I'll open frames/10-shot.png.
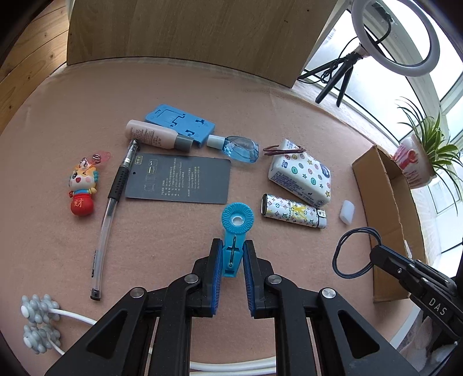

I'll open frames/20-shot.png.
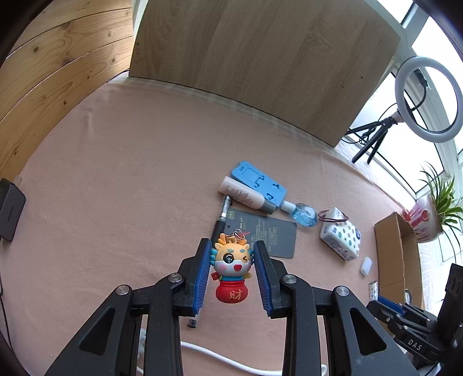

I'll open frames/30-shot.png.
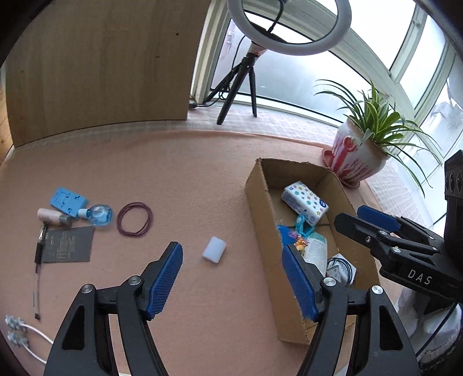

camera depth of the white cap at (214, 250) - 21 cm.
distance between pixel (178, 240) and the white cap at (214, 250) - 5 cm.
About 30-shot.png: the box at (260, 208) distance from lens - 24 cm.
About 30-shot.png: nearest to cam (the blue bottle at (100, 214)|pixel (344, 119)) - The blue bottle at (100, 214).
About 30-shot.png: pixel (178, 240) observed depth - 22 cm.
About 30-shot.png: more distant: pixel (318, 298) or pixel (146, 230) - Pixel (146, 230).
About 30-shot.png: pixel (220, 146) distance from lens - 35 cm.
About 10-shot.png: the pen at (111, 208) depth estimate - 12 cm.
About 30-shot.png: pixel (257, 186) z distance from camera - 25 cm.
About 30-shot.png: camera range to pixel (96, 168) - 24 cm.
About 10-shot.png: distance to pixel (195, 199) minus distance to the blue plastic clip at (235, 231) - 4 cm.
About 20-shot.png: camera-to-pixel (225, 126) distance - 29 cm.
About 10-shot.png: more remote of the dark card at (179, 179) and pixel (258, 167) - Pixel (258, 167).
